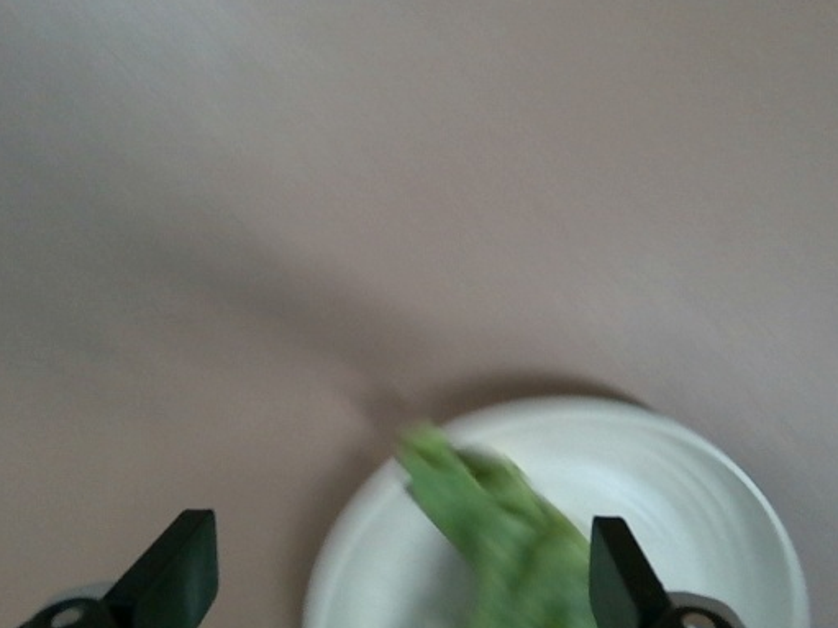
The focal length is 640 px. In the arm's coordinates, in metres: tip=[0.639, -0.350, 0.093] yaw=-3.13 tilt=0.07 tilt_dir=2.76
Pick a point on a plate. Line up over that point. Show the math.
Plate: pixel (391, 586)
Spot straight below the gripper: (404, 453)
Offset right in the picture ≈ -0.007 m
Offset up in the picture ≈ -0.061 m
Picture right, in the arm's axes = (cos(yaw), sin(yaw)) = (cos(-3.13), sin(-3.13)) = (-1.000, -0.012)
Picture up, in the arm's axes = (-sin(yaw), cos(yaw)) = (0.012, -1.000)
Move = offset right × picture right + offset up × picture up = -0.007 × (-1.000, -0.012) + (-0.061) × (0.012, -1.000) = (0.006, 0.061) m
Target = tip + move = (0.639, -0.350) + (0.006, 0.061) = (0.645, -0.289) m
Distance to move = √(0.006² + 0.061²) = 0.061 m
Lined up before moving (within 0.02 m)? 0.061 ≥ 0.02, so no
